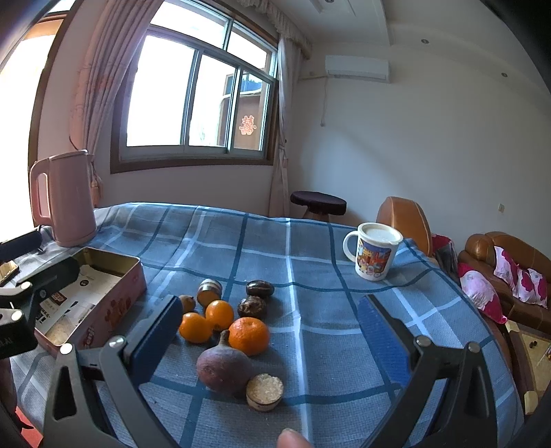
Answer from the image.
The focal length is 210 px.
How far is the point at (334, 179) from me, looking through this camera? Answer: 8.1 ft.
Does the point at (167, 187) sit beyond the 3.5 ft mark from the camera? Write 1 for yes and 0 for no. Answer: 1
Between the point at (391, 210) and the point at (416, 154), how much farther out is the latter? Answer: 1.9 ft.
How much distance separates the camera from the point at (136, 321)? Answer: 0.7 ft.
